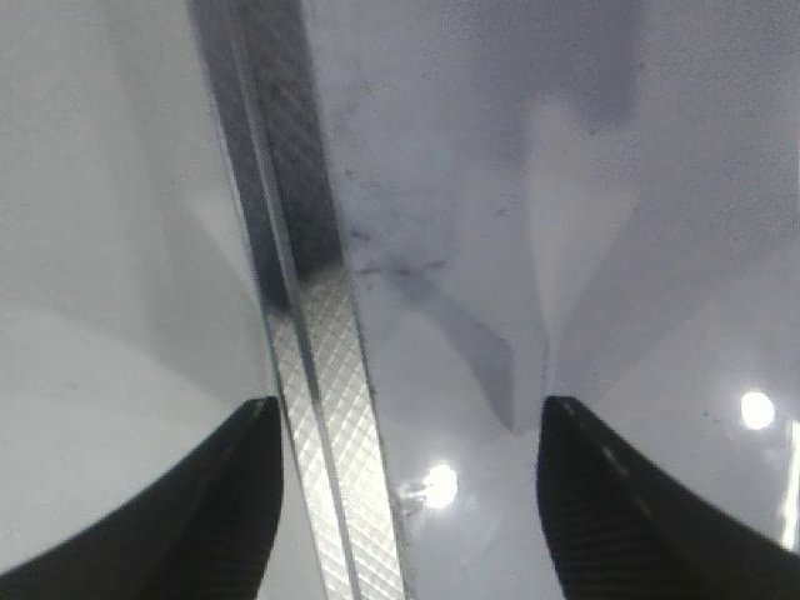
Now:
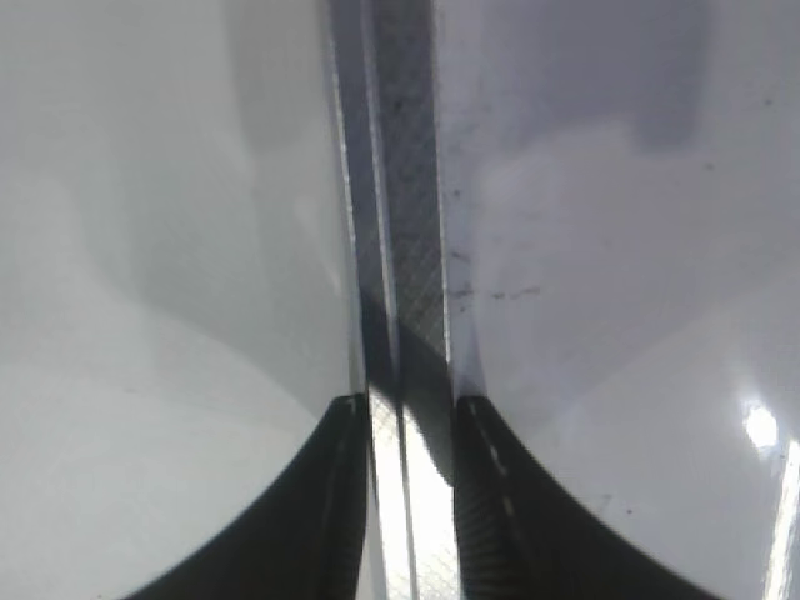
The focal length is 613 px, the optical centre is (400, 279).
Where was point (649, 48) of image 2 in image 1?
[526, 32]
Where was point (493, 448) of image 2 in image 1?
on the gripper
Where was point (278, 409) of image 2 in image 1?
[205, 397]
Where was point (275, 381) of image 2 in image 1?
[200, 370]
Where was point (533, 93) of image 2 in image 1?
[421, 79]
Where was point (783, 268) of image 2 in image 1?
[678, 235]
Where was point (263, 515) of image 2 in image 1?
on the gripper
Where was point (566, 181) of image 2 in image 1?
[462, 162]
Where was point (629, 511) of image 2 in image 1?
hidden
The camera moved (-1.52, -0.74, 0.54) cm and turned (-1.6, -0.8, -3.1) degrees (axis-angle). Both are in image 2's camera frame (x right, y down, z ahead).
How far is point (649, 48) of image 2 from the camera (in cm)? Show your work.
Same point in image 1: (526, 32)
Lens distortion: small
Without the rotation = (526, 32) rotated by (1.6, 0.8, 3.1) degrees = (550, 19)
Disparity in x = 550 - 649 = -99 px
Pixels from centre = 550 - 400 = 150 px
Depth = (focal length · move right - pixels from centre · move ahead) / disparity = (613 · (-1.52) - 150 · 0.54) / (-99) = (-931.76 - 81) / (-99) = -1012.76 / (-99) = 10.2 cm
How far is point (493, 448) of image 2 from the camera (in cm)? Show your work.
Same point in image 1: it moves with the camera, so can't triangulate
Depth by eye ≈ 9.5 cm
